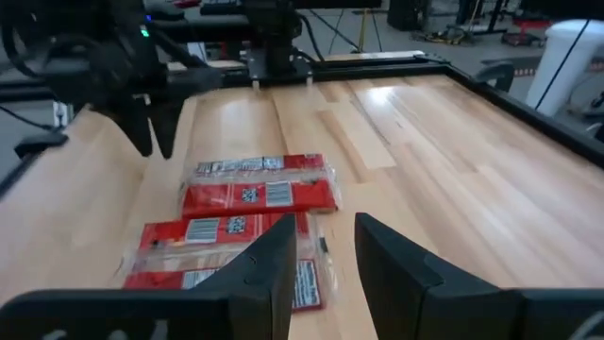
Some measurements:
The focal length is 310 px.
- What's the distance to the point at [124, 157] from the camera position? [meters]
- 0.405m
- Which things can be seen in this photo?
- A wooden table, red plastic packages with white labels, black gripper fingers, a dark robot arm, cables and a white object in the background are in view.
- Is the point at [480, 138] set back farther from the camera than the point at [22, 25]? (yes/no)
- yes
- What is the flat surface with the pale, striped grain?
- It is a wooden tabletop.
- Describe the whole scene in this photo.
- A robot workspace has a light wooden tabletop with a dark frame, and red and clear plastic packages lie on it. Black gripper fingers reach in from the bottom edge, and another dark robot arm is blurred at the upper left. Behind the table is a cluttered floor with cables and equipment.
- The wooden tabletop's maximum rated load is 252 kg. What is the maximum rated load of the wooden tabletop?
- 252 kg
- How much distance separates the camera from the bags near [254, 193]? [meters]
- 0.328m
